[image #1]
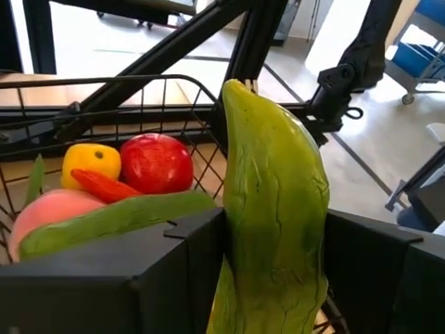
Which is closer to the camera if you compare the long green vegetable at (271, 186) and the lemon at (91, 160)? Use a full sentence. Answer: Looking at the long green vegetable at (271, 186) and the lemon at (91, 160), the camera sits closer to the long green vegetable.
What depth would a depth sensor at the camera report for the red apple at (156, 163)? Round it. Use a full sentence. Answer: From where the picture was taken, the red apple at (156, 163) is about 0.29 m away.
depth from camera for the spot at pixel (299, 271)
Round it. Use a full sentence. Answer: The scene depth at the spot at pixel (299, 271) is 0.10 m.
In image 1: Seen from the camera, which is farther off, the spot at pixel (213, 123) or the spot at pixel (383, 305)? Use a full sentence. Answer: Looking at the spot at pixel (213, 123) and the spot at pixel (383, 305), the one further back is the spot at pixel (213, 123).
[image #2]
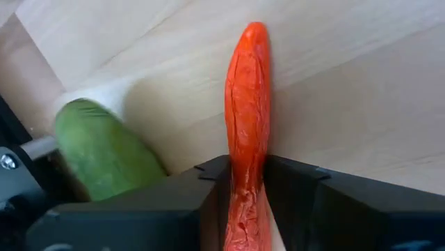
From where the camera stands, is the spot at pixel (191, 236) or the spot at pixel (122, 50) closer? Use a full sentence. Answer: Between the spot at pixel (122, 50) and the spot at pixel (191, 236), the nearer to the camera turns out to be the spot at pixel (191, 236).
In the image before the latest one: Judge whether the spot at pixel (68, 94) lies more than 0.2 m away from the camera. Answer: yes
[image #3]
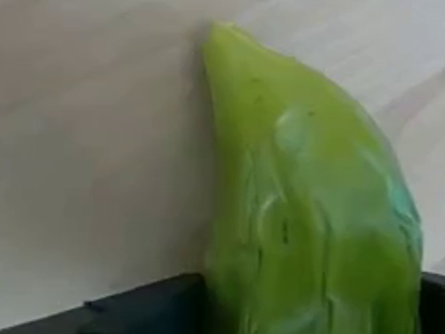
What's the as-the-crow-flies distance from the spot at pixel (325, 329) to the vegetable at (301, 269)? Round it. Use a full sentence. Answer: From the spot at pixel (325, 329) to the vegetable at (301, 269) it is 0.01 m.
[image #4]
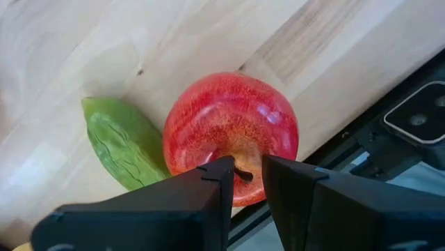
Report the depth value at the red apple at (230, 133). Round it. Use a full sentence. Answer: From the lens, the red apple at (230, 133) is about 0.11 m away.
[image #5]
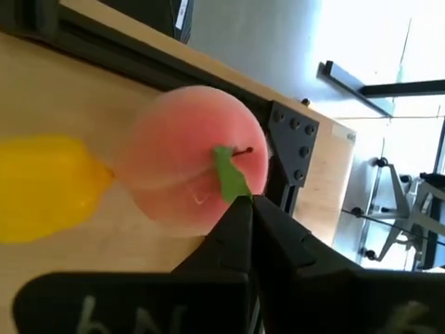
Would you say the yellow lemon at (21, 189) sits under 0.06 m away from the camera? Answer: no
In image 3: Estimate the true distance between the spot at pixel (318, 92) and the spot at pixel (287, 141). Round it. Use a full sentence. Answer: In the real scene, the spot at pixel (318, 92) and the spot at pixel (287, 141) are separated by 0.01 m, point to point.
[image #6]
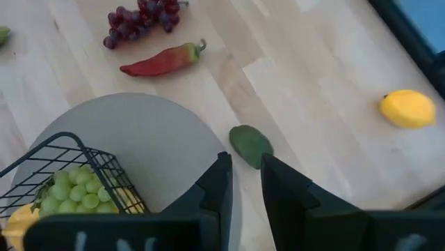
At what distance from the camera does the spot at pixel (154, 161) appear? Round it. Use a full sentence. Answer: The spot at pixel (154, 161) is at a depth of 0.36 m.
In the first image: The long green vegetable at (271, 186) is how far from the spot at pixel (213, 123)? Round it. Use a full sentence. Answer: Measured point to point, the spot at pixel (213, 123) and the long green vegetable at (271, 186) are 0.37 m apart.
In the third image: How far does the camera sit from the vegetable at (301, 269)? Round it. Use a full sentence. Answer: The distance between the camera and the vegetable at (301, 269) comes out to 0.08 m.
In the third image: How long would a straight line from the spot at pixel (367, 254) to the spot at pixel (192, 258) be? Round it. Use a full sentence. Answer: distance from the spot at pixel (367, 254) to the spot at pixel (192, 258) is roughly 0.04 m
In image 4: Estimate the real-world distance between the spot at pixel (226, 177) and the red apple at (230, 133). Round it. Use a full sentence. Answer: The distance separating the spot at pixel (226, 177) and the red apple at (230, 133) is roughly 0.03 m.
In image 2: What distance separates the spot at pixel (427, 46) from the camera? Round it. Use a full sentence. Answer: From where the picture was taken, the spot at pixel (427, 46) is about 0.07 m away.
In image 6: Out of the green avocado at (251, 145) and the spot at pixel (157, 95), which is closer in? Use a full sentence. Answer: Of the green avocado at (251, 145) and the spot at pixel (157, 95), nearest the camera position is the green avocado at (251, 145).
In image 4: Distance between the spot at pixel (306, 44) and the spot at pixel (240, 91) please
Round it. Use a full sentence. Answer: A string stretched from the spot at pixel (306, 44) to the spot at pixel (240, 91) would measure 0.09 m.
